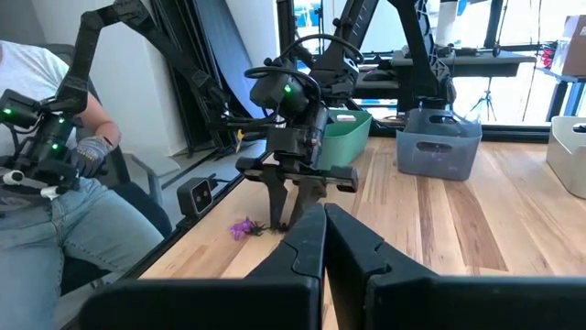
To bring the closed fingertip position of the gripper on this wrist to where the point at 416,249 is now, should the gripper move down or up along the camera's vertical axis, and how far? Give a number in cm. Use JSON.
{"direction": "down", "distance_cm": 8.5}

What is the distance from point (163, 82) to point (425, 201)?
2962 millimetres

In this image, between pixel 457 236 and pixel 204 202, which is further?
pixel 204 202

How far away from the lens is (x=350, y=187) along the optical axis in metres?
0.426

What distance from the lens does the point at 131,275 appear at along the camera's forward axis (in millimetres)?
349

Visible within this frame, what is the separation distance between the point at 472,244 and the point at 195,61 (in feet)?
9.762

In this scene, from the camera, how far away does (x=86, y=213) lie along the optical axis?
0.692 m

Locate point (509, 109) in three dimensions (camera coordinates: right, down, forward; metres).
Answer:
(1.688, -0.447, 2.357)

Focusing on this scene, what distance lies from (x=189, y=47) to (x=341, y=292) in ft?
10.312

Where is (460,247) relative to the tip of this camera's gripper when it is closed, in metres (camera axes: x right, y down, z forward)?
(0.188, 0.082, 0.253)

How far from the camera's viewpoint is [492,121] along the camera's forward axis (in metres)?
0.754

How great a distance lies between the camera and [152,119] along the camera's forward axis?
2.902 m

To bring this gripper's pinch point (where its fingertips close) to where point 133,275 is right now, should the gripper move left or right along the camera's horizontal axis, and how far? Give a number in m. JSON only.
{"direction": "left", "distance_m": 0.205}

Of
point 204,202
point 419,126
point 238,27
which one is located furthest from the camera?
point 238,27

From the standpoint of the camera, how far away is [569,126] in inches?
21.96

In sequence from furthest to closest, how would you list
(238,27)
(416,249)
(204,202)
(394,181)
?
(238,27) > (394,181) > (204,202) > (416,249)

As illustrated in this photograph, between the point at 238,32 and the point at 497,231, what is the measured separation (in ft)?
12.009

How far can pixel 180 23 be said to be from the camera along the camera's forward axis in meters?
2.740

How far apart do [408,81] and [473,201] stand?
74.8cm

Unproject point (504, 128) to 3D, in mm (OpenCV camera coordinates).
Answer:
(492, -88, 707)

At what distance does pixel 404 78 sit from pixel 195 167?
6.486 feet

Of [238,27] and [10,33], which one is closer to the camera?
[10,33]

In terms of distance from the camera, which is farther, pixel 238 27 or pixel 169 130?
pixel 238 27

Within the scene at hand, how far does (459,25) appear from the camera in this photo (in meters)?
1.376

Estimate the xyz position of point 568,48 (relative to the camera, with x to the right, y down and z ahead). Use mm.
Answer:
(1714, -745, 1876)

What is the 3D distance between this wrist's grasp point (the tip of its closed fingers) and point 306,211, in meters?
0.316

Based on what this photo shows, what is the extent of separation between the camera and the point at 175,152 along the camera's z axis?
9.898ft
